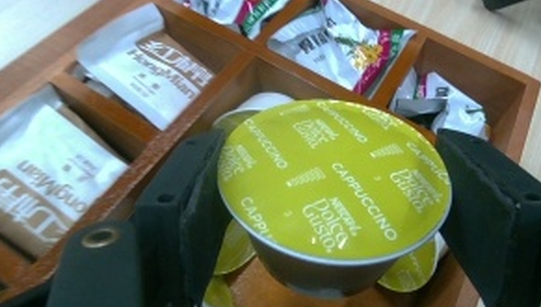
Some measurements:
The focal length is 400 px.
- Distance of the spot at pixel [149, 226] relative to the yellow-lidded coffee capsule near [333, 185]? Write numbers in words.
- four centimetres
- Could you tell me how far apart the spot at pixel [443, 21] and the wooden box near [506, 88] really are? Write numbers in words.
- eleven centimetres
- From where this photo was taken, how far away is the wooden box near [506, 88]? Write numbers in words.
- twenty centimetres
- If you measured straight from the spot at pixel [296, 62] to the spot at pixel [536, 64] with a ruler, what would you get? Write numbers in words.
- nineteen centimetres
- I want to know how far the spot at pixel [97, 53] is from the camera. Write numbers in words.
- eighteen centimetres
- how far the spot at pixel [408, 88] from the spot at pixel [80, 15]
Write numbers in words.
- seventeen centimetres
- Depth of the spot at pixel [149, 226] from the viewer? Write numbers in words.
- seven centimetres
